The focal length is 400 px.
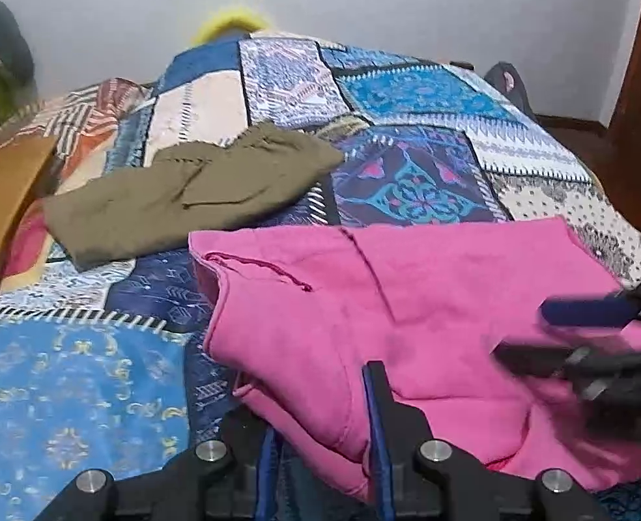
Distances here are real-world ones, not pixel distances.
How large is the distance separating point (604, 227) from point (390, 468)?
510mm

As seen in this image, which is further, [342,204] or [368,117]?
[368,117]

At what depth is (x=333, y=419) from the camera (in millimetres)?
98

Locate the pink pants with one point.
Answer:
(387, 323)

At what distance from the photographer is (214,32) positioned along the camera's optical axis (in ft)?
4.486

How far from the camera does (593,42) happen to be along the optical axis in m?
1.586

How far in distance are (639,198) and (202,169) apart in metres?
2.030

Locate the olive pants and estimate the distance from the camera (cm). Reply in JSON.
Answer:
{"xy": [187, 194], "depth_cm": 43.5}

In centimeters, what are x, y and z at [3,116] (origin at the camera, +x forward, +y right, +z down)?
(117.9, -129.7, -60.6)

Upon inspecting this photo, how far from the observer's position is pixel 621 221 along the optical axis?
44.5 centimetres

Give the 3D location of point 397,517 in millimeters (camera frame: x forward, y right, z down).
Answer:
(63, 14, 48)

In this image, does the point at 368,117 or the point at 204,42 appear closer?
the point at 368,117

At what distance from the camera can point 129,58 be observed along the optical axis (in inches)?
52.94

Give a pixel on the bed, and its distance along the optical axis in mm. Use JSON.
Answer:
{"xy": [75, 375], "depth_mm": 239}

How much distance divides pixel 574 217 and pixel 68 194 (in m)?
0.646

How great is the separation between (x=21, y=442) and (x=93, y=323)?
10.9 cm

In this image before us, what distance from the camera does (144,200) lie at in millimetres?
418

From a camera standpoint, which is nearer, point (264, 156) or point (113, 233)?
point (113, 233)

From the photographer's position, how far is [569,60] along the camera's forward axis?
166.7 cm

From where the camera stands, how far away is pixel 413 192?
40.4cm
